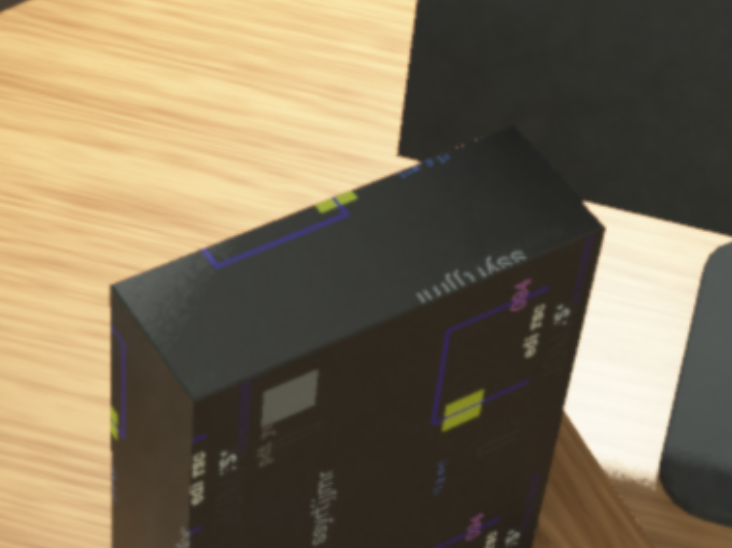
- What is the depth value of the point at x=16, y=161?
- 110.5cm.
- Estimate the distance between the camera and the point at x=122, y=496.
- 85.3cm.
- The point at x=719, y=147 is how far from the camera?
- 94.2cm.
